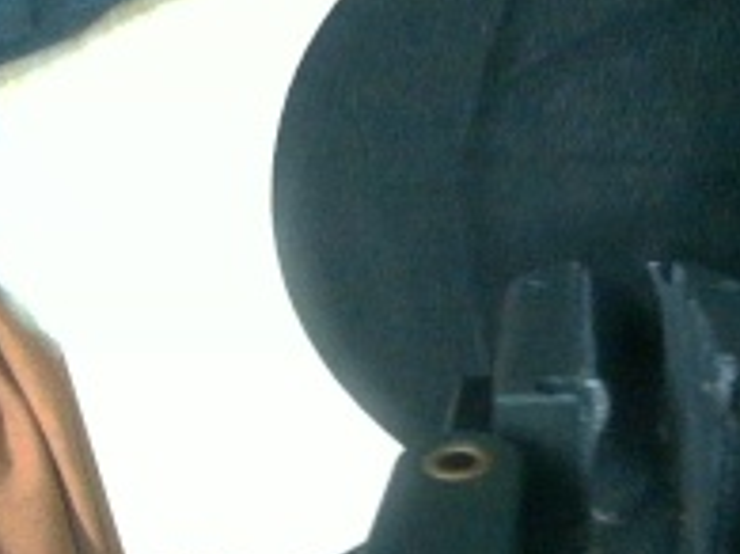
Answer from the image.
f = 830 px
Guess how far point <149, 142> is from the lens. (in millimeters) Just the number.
383

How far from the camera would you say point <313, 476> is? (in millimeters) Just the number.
364

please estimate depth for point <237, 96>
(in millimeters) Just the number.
373

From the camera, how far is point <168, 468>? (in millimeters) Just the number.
378

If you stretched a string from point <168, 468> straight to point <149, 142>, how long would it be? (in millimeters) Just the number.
141

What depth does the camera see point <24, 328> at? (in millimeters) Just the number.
431

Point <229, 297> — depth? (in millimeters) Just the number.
372

